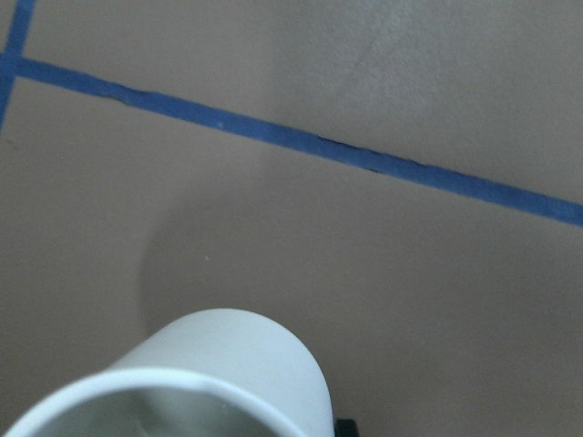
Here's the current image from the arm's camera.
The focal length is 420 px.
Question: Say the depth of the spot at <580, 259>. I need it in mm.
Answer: 187 mm

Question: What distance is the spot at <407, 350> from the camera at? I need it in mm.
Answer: 190 mm

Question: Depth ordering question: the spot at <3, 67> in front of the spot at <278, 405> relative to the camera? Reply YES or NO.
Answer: NO

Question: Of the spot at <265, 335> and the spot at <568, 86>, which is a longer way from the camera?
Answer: the spot at <568, 86>

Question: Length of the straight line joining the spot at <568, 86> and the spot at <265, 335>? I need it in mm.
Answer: 171 mm

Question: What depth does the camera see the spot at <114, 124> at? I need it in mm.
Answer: 194 mm

